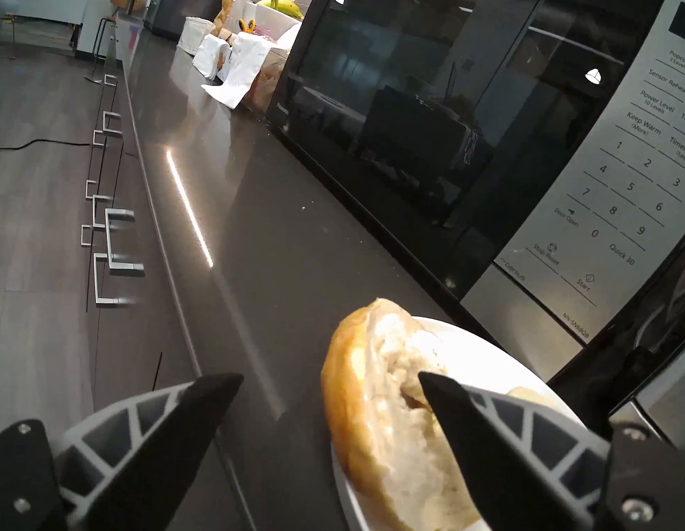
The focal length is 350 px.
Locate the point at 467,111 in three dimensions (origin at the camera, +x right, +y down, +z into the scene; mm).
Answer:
(101, -125, 273)

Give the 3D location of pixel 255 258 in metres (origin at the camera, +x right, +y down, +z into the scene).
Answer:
(-0.056, -0.005, 0.217)

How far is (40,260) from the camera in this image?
1.150 metres

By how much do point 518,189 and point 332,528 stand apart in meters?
0.236

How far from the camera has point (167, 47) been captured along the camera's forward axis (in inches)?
33.52

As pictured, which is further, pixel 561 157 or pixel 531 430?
pixel 561 157

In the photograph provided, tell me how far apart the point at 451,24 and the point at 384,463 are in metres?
0.342

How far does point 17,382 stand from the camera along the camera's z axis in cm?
77.6

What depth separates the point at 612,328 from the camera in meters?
0.190

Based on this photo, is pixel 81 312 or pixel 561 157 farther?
pixel 81 312

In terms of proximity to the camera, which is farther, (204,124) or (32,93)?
(32,93)

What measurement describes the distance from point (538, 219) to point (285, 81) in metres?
0.411

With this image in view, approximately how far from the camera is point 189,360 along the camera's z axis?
0.443 ft

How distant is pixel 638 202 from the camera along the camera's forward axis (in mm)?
182

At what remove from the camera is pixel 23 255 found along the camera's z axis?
1.127 m

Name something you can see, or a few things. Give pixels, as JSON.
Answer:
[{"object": "golden-crusted sliced bagel", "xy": [390, 439]}]

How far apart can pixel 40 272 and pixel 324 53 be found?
133.0 cm

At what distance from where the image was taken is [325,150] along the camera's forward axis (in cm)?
41.1
